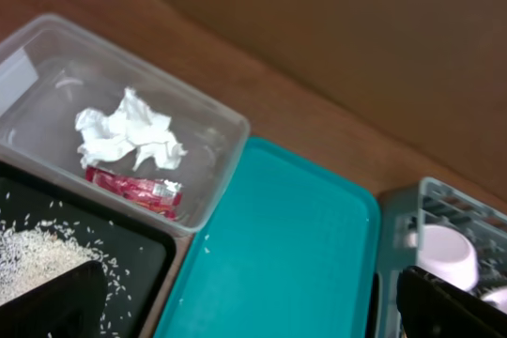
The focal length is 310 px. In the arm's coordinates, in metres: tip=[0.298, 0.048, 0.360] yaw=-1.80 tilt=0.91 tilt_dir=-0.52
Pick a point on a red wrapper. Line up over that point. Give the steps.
Red wrapper: at (155, 193)
Spot straight below the gripper: (159, 292)
Gap right in the image ~ -0.022 m
Gap up in the image ~ 0.135 m
Image right, in the arm's axes = (cos(yaw), sin(yaw)) = (cos(-1.80), sin(-1.80)) = (-0.227, -0.974)
Image up, in the arm's axes = (-sin(yaw), cos(yaw)) = (0.974, -0.227)
Move = gap right * image right + gap up * image up = -0.022 * (-0.227, -0.974) + 0.135 * (0.974, -0.227) = (0.136, -0.009) m
Goal = tip + move = (0.298, 0.048) + (0.136, -0.009) = (0.434, 0.039) m
Length of the move = sqrt(0.136**2 + (-0.009)**2) = 0.136 m
Lined up before moving (within 0.02 m)? 0.136 >= 0.02, so no
